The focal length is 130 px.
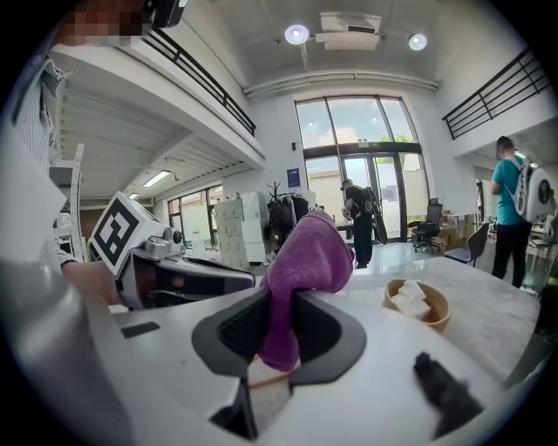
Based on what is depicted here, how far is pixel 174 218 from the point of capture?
4692mm

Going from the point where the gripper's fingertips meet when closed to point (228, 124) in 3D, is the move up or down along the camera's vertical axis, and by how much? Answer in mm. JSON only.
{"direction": "up", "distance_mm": 1725}

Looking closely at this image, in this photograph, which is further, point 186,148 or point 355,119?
point 355,119

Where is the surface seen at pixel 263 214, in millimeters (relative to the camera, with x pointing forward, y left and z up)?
(3256, 456, 189)

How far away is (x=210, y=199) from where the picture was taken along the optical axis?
4.227 metres

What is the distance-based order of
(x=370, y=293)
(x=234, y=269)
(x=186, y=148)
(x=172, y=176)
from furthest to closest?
(x=172, y=176) > (x=186, y=148) > (x=370, y=293) > (x=234, y=269)

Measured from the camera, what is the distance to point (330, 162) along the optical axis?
3.269 m

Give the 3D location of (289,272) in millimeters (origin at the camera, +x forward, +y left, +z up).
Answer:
(97, -6, -38)

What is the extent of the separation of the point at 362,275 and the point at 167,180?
543.2 centimetres

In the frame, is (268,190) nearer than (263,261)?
No

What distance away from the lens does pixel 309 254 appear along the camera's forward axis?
105mm

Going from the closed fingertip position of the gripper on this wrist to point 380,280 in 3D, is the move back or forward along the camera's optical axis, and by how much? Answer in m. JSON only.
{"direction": "forward", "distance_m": 0.383}

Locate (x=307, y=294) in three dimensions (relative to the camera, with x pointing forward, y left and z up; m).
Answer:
(0.084, -0.018, -0.050)

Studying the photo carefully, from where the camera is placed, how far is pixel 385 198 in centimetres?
301.2

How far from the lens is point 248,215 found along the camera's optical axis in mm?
3123

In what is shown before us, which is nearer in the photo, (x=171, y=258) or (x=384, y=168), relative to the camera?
(x=171, y=258)

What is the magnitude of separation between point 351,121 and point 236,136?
3.277 meters

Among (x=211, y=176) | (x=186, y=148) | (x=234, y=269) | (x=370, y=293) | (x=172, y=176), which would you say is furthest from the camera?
(x=211, y=176)

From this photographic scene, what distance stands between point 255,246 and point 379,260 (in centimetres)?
286.0

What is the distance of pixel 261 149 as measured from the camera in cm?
314.7

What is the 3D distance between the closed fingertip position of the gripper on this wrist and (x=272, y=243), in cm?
318.4

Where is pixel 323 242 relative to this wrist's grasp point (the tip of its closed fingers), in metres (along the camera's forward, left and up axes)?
(0.006, -0.043, 0.035)

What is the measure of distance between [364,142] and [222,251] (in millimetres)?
4988

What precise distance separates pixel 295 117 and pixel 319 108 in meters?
0.882

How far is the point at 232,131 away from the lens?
201.7 cm

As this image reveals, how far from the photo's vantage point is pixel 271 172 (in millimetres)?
3409

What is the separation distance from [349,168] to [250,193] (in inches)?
106.76
